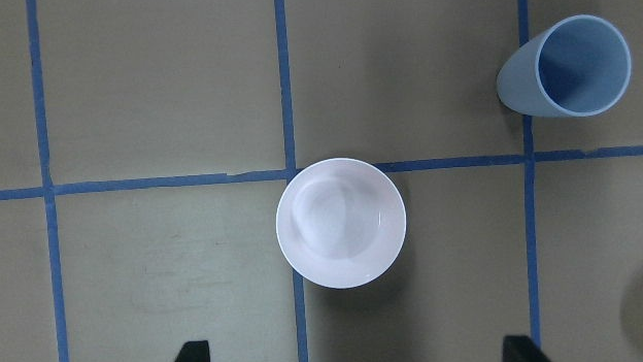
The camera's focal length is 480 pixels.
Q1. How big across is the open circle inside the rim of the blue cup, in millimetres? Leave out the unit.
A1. 74

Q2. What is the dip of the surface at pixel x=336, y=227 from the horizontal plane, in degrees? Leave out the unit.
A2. 2

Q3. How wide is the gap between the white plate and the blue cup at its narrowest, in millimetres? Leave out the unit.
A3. 129

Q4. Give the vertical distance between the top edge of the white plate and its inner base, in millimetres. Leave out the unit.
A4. 41

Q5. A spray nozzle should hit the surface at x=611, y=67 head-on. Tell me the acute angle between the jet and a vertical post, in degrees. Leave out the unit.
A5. 80

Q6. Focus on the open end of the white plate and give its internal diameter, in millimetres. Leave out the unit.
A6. 113

